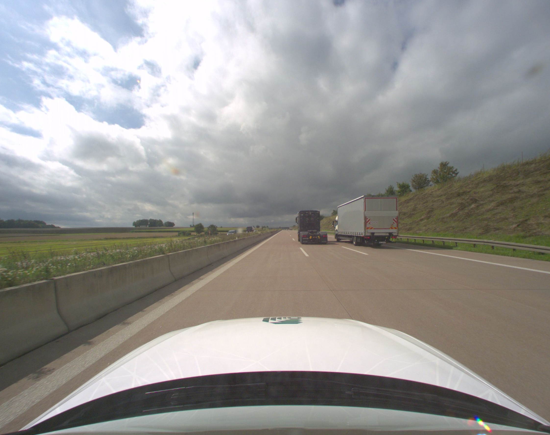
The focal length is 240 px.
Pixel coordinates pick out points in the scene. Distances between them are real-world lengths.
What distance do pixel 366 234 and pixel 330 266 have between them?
30.1ft

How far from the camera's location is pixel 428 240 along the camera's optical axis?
23599mm

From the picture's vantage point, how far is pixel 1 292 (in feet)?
9.78

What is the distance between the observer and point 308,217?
1018 inches

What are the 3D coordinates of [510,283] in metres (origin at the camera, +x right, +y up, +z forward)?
(6.23, -1.73, 6.10)

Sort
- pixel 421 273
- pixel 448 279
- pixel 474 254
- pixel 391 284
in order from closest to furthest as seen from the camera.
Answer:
pixel 391 284
pixel 448 279
pixel 421 273
pixel 474 254

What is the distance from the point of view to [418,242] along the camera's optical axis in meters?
20.8

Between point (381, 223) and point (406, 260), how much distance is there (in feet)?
19.8

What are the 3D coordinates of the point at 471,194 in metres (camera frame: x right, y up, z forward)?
(23.44, 2.64, 27.96)

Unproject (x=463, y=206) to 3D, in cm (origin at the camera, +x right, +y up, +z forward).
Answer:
(2129, 116, 2647)

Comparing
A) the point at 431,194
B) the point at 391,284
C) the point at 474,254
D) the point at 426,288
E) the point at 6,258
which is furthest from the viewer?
the point at 431,194

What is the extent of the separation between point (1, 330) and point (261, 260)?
30.2 feet

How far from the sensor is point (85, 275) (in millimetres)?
4188

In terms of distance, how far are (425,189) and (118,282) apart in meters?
52.7

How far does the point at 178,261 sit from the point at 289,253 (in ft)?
27.2

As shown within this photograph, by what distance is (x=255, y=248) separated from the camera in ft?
62.4

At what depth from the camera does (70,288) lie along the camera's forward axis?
3881 mm

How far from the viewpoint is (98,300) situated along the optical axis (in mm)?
4364

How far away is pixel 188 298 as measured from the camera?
5279 mm

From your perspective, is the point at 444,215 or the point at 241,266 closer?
the point at 241,266

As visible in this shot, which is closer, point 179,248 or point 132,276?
point 132,276

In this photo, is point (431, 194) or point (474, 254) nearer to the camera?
point (474, 254)

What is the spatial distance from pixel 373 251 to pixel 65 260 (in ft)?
47.7
